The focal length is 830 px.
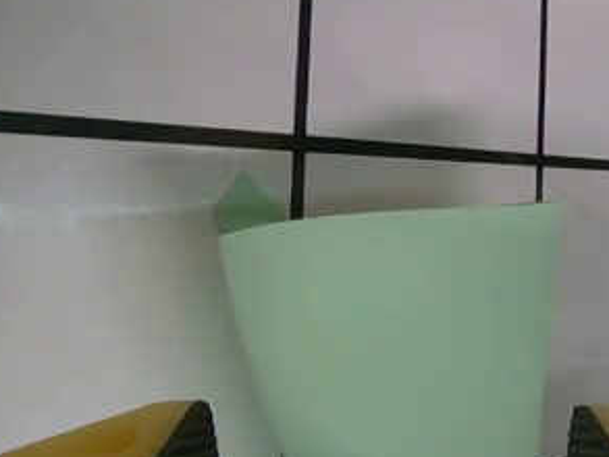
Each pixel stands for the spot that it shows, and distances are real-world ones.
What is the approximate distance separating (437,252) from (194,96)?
6.5 centimetres

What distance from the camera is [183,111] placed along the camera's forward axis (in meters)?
0.171

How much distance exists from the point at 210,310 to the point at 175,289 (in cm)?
1.0

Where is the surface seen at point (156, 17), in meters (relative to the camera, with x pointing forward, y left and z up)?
(0.165, 0.030, 0.043)

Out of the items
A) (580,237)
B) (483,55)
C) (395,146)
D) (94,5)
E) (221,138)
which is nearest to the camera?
(94,5)

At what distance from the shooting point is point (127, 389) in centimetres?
16.9

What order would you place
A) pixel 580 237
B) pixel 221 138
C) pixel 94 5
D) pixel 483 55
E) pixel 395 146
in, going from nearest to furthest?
pixel 94 5
pixel 221 138
pixel 395 146
pixel 483 55
pixel 580 237

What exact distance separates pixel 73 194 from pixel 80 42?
0.093ft

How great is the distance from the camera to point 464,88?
0.752 feet

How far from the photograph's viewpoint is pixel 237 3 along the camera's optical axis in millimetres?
177

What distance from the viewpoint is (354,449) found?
7.53 inches

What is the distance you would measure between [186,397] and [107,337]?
2.3 centimetres

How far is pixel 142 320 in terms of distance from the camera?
169mm

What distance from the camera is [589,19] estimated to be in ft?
0.889

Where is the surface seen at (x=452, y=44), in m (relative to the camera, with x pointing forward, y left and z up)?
(0.225, -0.041, 0.052)

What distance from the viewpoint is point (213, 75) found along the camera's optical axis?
0.175 metres

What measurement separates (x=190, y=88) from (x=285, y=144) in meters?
0.028

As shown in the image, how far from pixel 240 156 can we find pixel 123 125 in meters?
0.028

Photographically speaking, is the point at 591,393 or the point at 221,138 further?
the point at 591,393

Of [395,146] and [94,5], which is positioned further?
[395,146]

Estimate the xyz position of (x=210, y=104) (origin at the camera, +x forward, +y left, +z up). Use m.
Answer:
(0.175, 0.020, 0.026)

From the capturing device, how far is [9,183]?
0.493 ft
